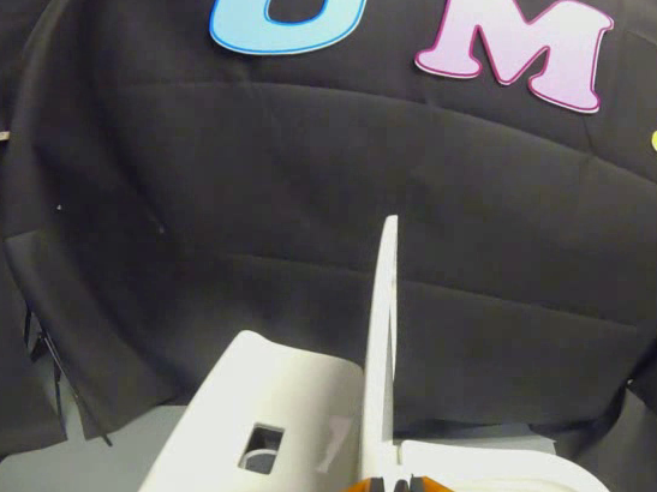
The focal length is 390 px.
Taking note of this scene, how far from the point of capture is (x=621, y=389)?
0.844m

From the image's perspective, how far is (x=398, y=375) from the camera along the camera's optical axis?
85.7 centimetres

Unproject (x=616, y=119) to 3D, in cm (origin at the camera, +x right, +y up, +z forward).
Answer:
(53.7, 33.0, 59.4)

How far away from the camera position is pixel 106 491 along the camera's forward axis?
707mm

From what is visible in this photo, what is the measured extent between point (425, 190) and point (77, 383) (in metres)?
0.990

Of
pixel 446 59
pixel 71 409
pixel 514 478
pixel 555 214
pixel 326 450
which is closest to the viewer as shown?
pixel 326 450

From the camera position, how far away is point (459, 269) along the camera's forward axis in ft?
2.448

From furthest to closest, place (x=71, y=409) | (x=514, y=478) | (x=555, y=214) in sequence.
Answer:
(x=71, y=409)
(x=555, y=214)
(x=514, y=478)

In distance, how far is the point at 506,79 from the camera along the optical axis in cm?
61.3

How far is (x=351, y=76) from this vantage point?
0.651 metres

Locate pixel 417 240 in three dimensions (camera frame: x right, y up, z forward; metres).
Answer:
(0.167, 0.014, 0.738)

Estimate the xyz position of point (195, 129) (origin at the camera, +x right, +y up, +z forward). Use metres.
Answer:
(-0.262, 0.269, 0.710)

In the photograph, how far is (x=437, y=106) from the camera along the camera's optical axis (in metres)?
0.650

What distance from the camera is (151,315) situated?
2.863 feet

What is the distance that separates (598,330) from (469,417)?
0.432 meters

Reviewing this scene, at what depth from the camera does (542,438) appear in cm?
94.8

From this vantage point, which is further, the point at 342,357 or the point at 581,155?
the point at 342,357

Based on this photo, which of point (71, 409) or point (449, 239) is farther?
point (71, 409)

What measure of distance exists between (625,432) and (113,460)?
4.908ft

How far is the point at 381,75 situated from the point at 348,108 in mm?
92

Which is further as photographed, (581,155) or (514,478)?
(581,155)

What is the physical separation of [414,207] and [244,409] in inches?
19.89

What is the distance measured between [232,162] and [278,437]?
0.563 meters
